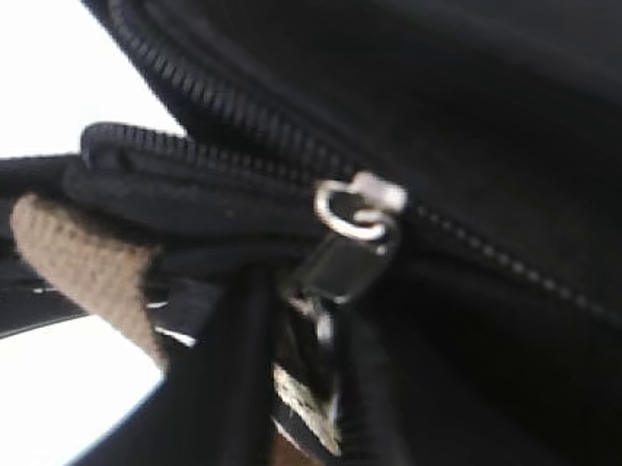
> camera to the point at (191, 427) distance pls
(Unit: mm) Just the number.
75
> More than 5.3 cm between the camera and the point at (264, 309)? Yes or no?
Yes
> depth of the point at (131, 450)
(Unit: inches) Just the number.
2.8
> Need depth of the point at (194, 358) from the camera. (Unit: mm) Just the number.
88
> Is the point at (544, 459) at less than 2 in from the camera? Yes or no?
No
